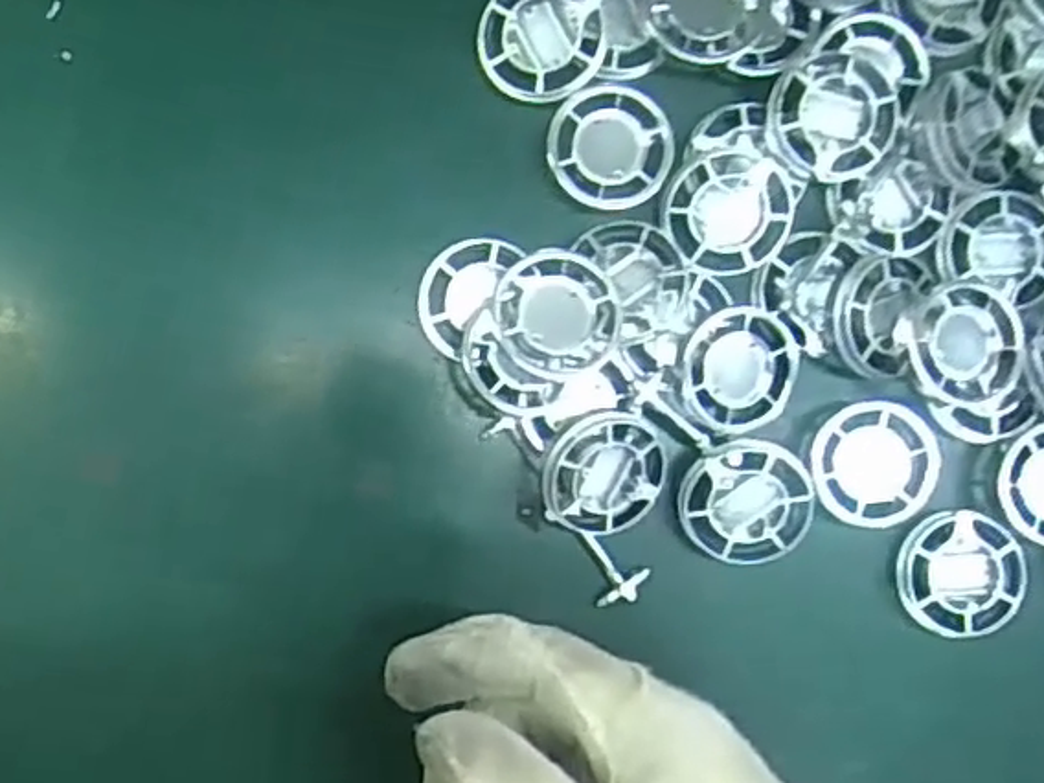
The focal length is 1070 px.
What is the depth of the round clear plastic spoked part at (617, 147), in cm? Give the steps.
Edge pixels: (545, 147), (675, 147)
Actual size ≈ 4.1 cm
Size in the image = 675 - 545 = 130 px
Distance from the camera = focal length · actual size / size in the image = 1070 · 4.1 / 130 = 33.7 cm
